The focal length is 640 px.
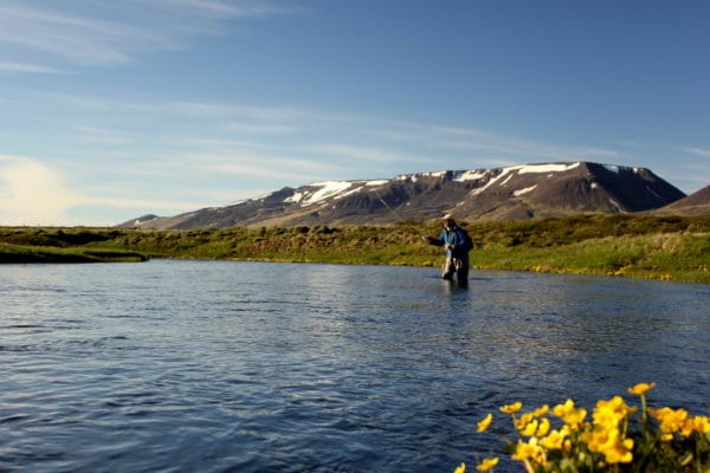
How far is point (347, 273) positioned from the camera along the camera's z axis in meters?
46.1

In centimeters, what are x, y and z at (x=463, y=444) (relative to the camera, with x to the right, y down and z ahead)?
(142, 272, 832)

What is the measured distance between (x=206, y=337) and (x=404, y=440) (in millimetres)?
9040

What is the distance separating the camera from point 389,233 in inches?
2968

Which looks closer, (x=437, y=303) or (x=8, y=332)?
(x=8, y=332)

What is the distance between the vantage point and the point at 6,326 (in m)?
17.1

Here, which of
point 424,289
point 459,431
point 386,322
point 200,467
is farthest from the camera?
point 424,289

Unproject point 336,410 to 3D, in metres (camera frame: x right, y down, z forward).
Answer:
(-0.28, 2.68, 9.77)

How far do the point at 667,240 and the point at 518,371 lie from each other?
4085 centimetres

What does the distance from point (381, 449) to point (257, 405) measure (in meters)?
2.67

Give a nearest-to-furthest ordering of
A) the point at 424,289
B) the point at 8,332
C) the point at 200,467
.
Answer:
the point at 200,467
the point at 8,332
the point at 424,289

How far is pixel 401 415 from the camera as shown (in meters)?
9.56

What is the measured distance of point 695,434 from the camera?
516 cm

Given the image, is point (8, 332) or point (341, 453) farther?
point (8, 332)

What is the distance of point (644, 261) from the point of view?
46219 mm

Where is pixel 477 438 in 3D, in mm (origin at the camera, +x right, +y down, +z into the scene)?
(1647, 2713, 8547)

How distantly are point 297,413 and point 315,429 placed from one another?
0.82 m

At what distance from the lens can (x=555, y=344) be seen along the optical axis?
16.2m

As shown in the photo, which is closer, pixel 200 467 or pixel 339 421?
pixel 200 467

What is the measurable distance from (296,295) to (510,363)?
16.9 meters

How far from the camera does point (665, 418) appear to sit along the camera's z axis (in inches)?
191

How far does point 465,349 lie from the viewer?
50.0ft

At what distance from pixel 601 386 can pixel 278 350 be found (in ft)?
22.9
